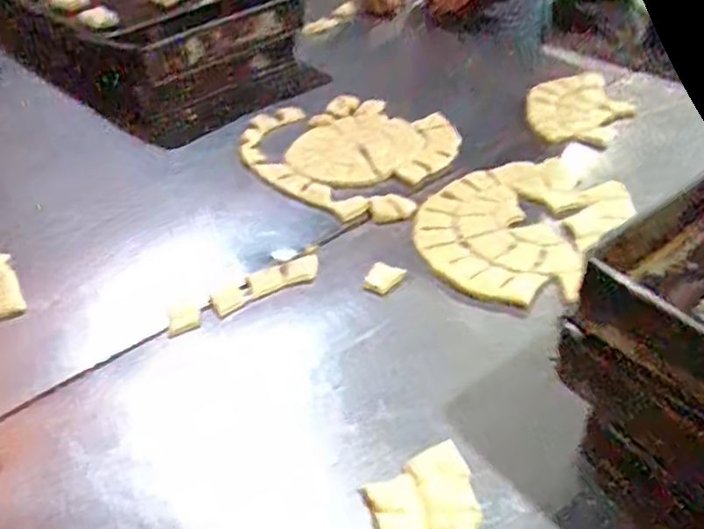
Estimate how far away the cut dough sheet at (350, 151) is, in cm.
105.0
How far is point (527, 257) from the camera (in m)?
0.872
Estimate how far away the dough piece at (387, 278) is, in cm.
79.8
